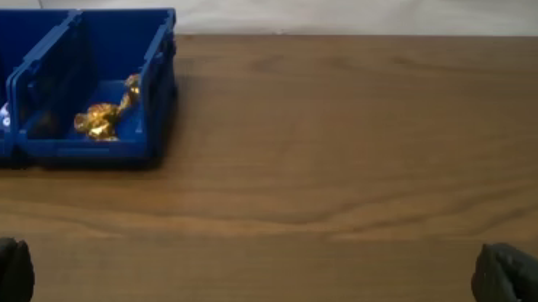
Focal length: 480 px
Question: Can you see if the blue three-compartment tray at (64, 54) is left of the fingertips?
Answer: Yes.

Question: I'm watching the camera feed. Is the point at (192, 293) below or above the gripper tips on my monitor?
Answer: Below.

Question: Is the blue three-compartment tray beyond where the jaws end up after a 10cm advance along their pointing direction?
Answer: Yes.

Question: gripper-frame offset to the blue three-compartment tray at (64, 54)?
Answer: Left by 17.8cm; down by 9.3cm; forward by 31.4cm.

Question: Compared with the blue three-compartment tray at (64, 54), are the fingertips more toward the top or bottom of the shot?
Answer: Bottom.

